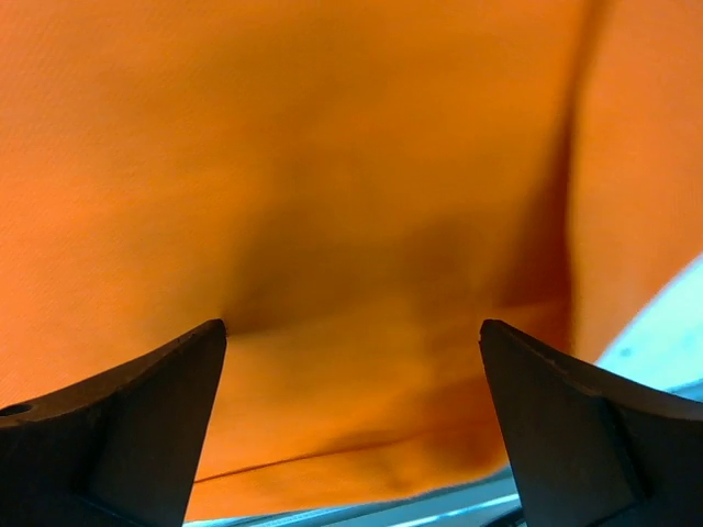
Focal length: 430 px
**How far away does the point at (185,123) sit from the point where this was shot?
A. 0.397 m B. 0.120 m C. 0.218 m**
B.

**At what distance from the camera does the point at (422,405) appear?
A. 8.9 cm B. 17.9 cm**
B.

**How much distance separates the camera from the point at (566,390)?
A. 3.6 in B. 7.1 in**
A.

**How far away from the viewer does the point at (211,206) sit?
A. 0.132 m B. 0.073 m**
A.

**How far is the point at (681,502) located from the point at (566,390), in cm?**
3.0 cm

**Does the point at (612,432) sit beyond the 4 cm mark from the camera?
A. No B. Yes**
B.

